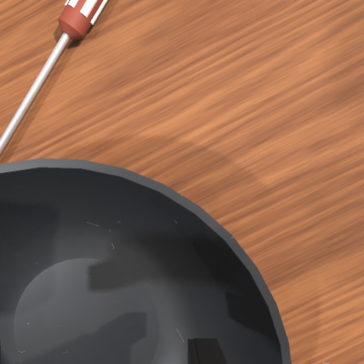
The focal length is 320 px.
measured depth of the bowl at [82, 271] = 6 inches
